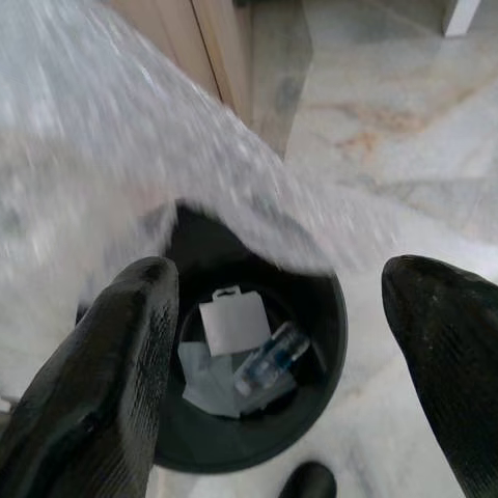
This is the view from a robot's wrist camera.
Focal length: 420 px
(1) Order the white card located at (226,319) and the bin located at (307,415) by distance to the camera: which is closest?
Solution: The bin
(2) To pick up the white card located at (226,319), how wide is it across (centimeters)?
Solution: Approx. 10.2cm
